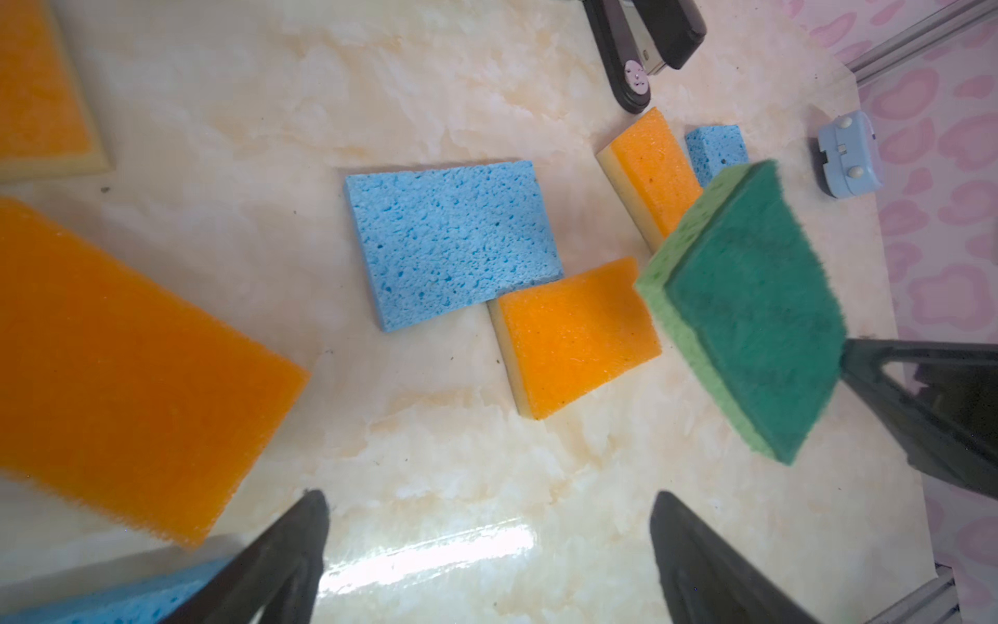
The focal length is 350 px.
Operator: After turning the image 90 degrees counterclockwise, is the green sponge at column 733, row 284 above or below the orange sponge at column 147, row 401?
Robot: Above
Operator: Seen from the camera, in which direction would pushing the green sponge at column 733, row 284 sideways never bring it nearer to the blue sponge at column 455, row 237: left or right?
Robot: Right
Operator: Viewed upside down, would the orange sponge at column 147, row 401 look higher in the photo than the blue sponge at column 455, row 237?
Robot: Yes
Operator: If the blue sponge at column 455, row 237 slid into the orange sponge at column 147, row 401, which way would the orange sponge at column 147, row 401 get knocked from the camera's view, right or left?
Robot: Left
